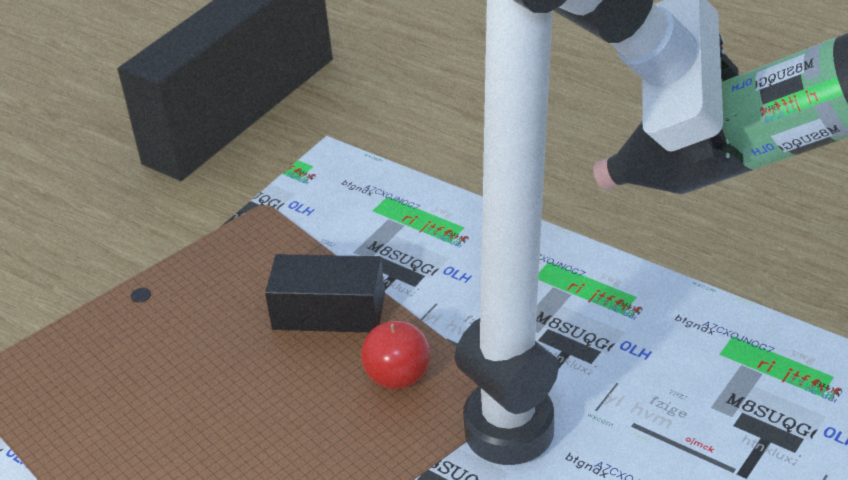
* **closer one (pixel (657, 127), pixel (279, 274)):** pixel (657, 127)
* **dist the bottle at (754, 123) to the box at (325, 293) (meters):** 0.46
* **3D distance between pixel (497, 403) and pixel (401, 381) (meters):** 0.12
